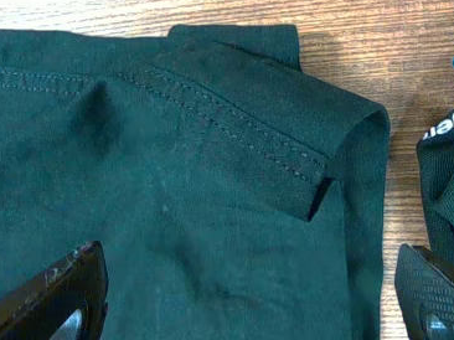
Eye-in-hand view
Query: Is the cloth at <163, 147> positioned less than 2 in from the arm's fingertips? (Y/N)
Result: N
